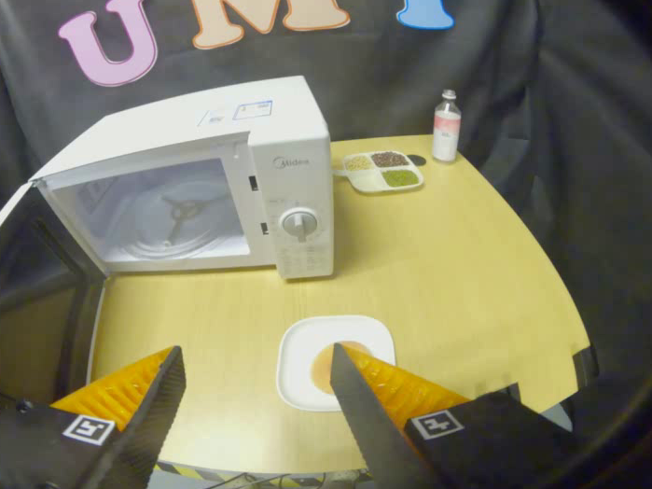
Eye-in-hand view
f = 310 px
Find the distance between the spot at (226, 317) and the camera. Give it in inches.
16 in

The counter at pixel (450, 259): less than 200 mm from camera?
no

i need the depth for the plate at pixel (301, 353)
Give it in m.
0.37 m

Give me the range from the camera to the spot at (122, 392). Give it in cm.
8 cm

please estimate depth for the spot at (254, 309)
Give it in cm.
42 cm

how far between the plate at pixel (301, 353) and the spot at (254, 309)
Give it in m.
0.11 m

